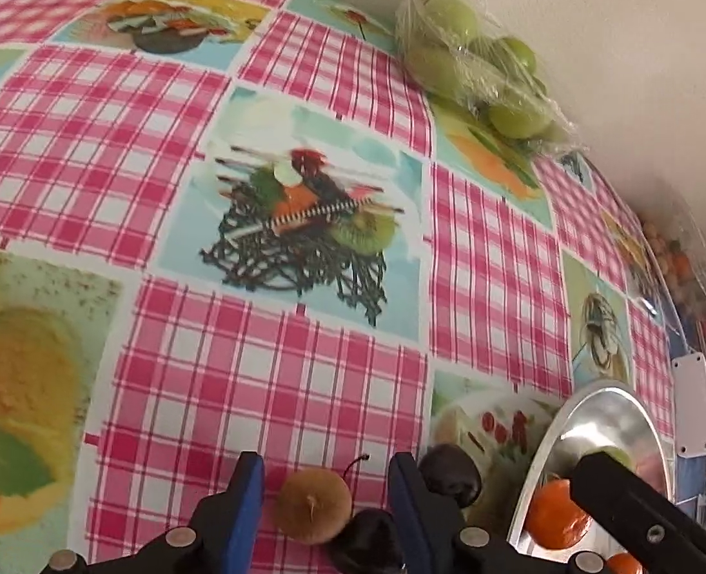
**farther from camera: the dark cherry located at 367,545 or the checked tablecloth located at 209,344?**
the checked tablecloth

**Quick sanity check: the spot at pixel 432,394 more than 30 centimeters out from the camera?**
no

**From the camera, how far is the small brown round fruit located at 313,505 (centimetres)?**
10.5 centimeters

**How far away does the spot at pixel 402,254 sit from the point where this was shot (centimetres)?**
19.3 centimeters

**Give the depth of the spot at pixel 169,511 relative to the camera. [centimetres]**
10.2 centimeters

